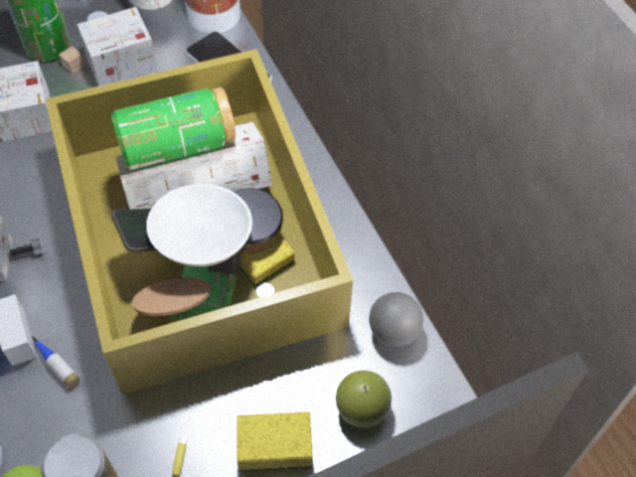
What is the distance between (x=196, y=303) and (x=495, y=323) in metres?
0.729

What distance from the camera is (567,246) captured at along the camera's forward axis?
126.9cm

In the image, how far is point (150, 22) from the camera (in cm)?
142.5

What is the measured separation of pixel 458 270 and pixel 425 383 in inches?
24.16

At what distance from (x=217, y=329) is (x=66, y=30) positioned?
62.2 cm

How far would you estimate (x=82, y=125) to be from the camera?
1.239 metres

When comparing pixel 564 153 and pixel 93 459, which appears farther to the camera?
pixel 564 153

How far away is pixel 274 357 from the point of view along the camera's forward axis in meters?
1.119

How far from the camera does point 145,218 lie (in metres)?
1.135

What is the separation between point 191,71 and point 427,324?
0.477m

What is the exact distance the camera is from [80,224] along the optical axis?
1083 millimetres

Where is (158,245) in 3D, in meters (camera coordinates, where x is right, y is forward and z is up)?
(-0.197, 1.083, -0.009)

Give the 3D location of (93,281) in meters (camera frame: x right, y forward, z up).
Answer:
(-0.265, 1.038, -0.051)

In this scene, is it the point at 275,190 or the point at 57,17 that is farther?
the point at 57,17

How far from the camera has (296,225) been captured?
4.019ft

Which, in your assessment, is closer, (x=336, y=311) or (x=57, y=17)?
(x=336, y=311)

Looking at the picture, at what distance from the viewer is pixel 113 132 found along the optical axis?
1.271 m

